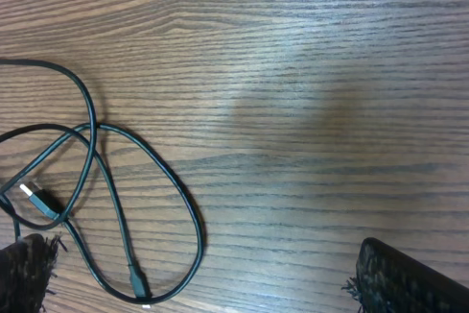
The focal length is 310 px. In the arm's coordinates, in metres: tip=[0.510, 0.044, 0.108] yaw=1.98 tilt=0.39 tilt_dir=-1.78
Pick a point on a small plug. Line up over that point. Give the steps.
Small plug: pixel (45, 203)
Going straight down, the gripper lands at: (265, 159)
Offset right in the picture ≈ -0.182 m
Offset up in the picture ≈ -0.053 m
Picture right, in the arm's axes = (cos(yaw), sin(yaw)) = (cos(1.98), sin(1.98)) = (-0.398, 0.917)
Picture up, in the arm's axes = (-sin(yaw), cos(yaw)) = (-0.917, -0.398)
Move = offset right × picture right + offset up × picture up = -0.182 × (-0.398, 0.917) + (-0.053) × (-0.917, -0.398) = (0.121, -0.146) m
Target = tip + move = (0.510, 0.044) + (0.121, -0.146) = (0.631, -0.102) m
Length of the move = √(0.121² + (-0.146)²) = 0.190 m
Lined up before the move (within 0.02 m)? 0.190 ≥ 0.02, so no
